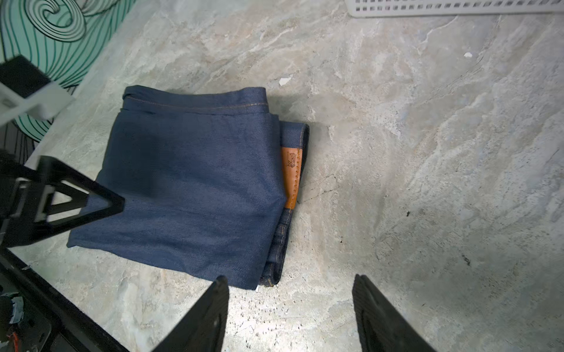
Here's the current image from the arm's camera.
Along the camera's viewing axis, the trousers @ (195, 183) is 273 millimetres out.
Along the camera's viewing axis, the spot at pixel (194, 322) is 67 millimetres out.
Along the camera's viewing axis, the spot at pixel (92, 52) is 503 millimetres out.
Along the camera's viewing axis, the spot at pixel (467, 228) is 194 millimetres out.
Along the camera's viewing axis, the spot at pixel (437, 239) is 197 millimetres out.
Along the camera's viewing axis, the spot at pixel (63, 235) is 323 millimetres out.
